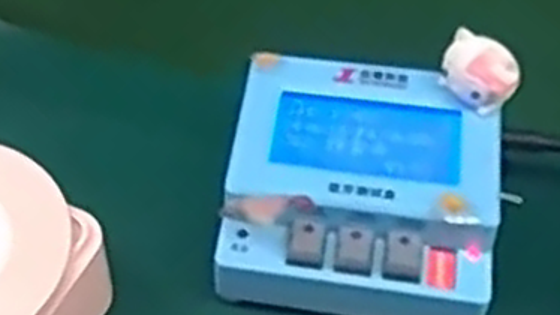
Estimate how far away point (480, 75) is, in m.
0.39
